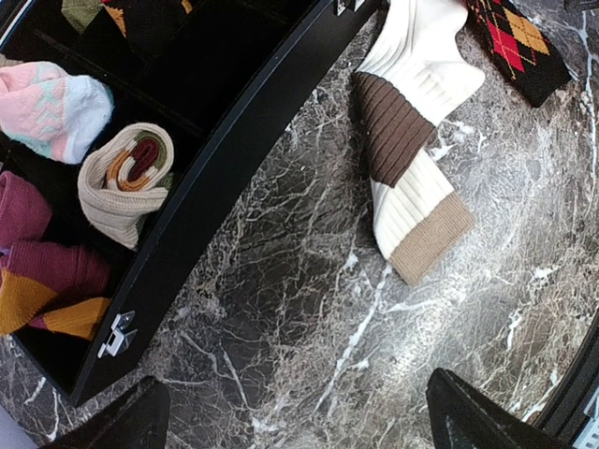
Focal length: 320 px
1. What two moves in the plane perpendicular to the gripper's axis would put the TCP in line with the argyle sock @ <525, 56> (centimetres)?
right by 19.1 and up by 13.8
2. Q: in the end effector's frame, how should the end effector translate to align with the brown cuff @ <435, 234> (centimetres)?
right by 9.0 and up by 0.3
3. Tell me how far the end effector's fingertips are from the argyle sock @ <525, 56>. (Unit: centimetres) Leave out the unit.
29.1
